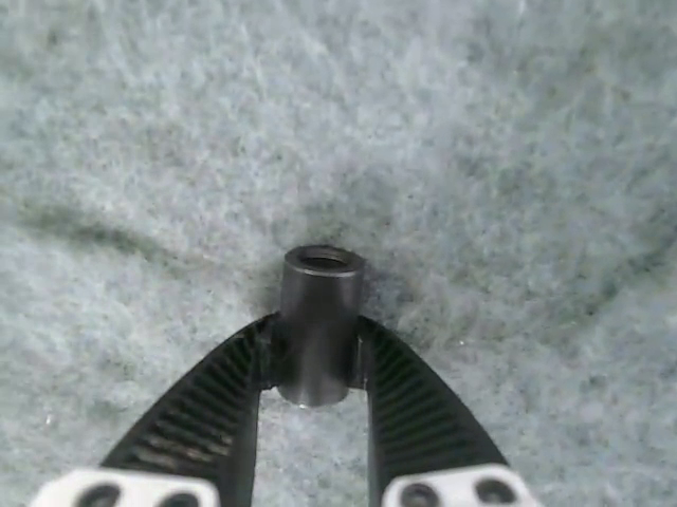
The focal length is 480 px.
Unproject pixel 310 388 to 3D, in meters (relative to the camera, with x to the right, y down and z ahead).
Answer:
(-0.006, 0.033, 0.113)

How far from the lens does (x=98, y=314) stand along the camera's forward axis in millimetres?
130

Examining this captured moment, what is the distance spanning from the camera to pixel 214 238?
12.2cm

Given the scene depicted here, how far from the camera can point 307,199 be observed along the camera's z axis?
0.117 m

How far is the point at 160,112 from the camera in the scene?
11.1 cm

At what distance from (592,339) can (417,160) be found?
0.068 meters

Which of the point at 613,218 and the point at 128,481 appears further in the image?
the point at 613,218

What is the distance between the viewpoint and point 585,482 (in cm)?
14.4

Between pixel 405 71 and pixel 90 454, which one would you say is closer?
pixel 405 71

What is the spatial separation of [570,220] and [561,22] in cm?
4.5

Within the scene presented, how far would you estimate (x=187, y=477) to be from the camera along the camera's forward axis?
7.5 cm

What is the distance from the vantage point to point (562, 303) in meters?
0.125

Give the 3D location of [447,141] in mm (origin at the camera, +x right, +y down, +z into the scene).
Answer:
(26, -25, 111)

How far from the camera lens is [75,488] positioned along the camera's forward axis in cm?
6.8

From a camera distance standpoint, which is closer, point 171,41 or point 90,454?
point 171,41

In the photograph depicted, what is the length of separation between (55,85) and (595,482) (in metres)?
0.181

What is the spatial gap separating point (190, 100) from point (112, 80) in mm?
18

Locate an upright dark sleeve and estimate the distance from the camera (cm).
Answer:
(319, 306), 10.7 cm
